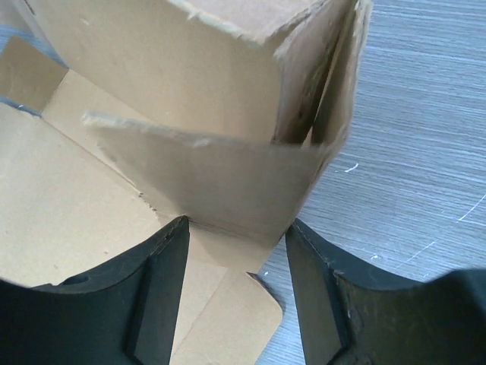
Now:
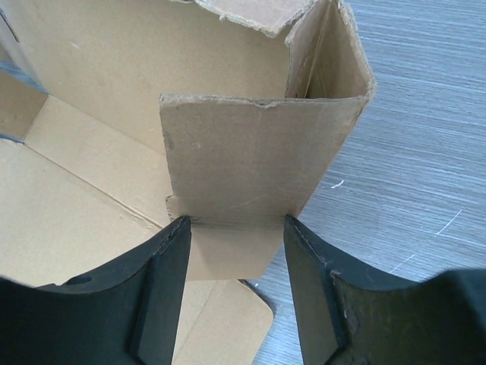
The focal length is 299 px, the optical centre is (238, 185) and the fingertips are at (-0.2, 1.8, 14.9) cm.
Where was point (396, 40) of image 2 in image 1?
[415, 13]
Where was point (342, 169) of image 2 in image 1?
[357, 152]
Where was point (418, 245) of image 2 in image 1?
[438, 232]
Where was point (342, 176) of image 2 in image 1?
[357, 160]
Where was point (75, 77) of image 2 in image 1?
[90, 54]
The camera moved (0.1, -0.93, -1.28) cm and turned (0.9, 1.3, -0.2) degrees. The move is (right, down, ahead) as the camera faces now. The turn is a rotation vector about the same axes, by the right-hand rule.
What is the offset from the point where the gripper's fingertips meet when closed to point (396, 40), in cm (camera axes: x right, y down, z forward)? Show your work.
Match in image 1: (415, 13)
Lens distortion: small
Without the rotation = (415, 13) rotated by (-0.9, -1.3, 0.2) degrees = (405, 22)
Parallax in y = 22 - 40 = -18 px
Pixels from centre = 22 - 185 = -163 px
Depth = (focal length * move down - pixels from centre * move ahead) / parallax = (299 * (-0.93) - (-163) * (-1.28)) / (-18) = (-278.07 - 208.64) / (-18) = -486.71 / (-18) = 27.0 cm
Right of the camera: about 14.3 cm
Down from the camera: about -13.3 cm
From the fingertips = (right, down, depth) - fingertips = (14.3, -13.3, 27.0) - (-0.2, 1.8, 14.9) = (14.5, -15.1, 12.1) cm
Between the fingers? no
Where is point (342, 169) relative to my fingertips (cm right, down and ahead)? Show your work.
Match in image 1: (357, 152)
Lens distortion: small
Without the rotation = (357, 152) rotated by (-0.9, -1.3, 0.2) degrees = (349, 157)
Parallax in y = 157 - 169 = -12 px
Pixels from centre = 157 - 185 = -28 px
Depth = (focal length * move down - pixels from centre * move ahead) / parallax = (299 * (-0.93) - (-28) * (-1.28)) / (-12) = (-278.07 - 35.84) / (-12) = -313.91 / (-12) = 26.2 cm
Right of the camera = (x - centre x) * depth / focal length = (342 - 238) * 26.2 / 299 = 9.1 cm
Down from the camera = (y - centre y) * depth / focal length = (169 - 185) * 26.2 / 299 = -1.4 cm
From the fingertips = (right, down, depth) - fingertips = (9.1, -1.4, 26.2) - (-0.2, 1.8, 14.9) = (9.3, -3.2, 11.3) cm
Between the fingers? no
